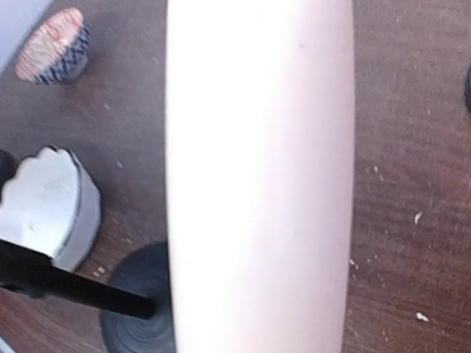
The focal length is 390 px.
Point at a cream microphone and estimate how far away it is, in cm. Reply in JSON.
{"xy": [261, 20], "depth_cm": 5.4}
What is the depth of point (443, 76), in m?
0.282
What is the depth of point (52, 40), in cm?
45.8
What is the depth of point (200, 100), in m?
0.059
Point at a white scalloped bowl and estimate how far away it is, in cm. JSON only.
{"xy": [47, 213], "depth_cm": 36.8}
